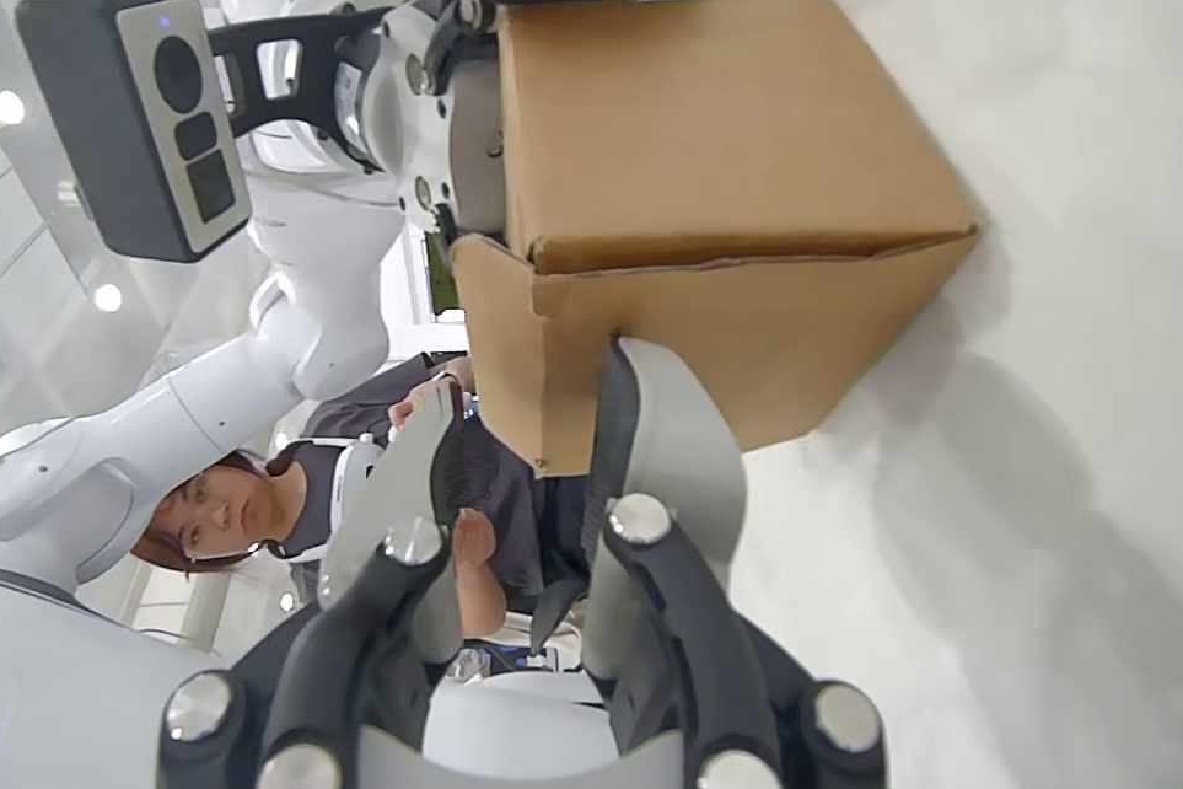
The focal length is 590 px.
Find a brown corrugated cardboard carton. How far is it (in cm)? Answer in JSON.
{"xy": [724, 183], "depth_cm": 10.4}
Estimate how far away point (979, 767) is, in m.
0.10
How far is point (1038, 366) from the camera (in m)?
0.09
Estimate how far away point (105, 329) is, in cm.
491.4
